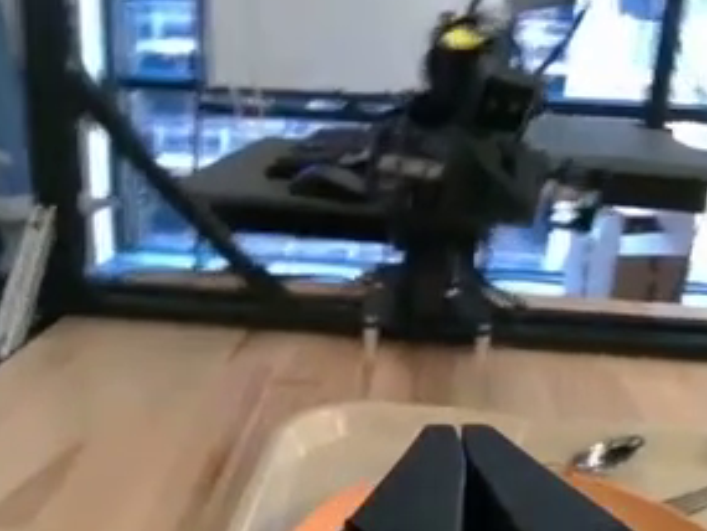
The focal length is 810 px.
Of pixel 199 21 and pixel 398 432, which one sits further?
pixel 199 21

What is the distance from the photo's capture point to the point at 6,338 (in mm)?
721

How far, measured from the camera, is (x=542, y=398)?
0.669 metres

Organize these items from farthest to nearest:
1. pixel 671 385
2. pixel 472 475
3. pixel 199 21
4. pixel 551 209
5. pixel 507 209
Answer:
pixel 199 21 → pixel 671 385 → pixel 551 209 → pixel 507 209 → pixel 472 475

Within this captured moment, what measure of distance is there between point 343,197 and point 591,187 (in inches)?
20.42

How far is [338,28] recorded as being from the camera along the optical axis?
3364 millimetres

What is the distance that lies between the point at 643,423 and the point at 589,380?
83mm

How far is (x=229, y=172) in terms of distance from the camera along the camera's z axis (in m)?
1.260

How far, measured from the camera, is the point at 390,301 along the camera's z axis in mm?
808

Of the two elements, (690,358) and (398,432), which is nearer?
(398,432)

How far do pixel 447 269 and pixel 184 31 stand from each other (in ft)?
10.065

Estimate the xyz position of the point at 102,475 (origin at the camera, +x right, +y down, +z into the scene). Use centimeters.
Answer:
(-16.2, 13.7, 52.3)

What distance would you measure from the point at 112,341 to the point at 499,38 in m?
0.433

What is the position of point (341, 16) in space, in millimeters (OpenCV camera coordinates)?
(-44, -1007, 3347)

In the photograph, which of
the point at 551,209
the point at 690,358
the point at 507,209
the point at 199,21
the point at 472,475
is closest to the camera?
the point at 472,475

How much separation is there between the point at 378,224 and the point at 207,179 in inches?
10.85

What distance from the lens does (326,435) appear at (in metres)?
0.571

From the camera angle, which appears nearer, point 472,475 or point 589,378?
point 472,475

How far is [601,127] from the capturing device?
142.0cm

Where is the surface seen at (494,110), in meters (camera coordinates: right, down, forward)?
(0.108, -0.117, 0.615)

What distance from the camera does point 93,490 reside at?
50.6cm

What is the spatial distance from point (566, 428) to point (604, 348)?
22.5 cm

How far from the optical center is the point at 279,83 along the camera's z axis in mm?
3446
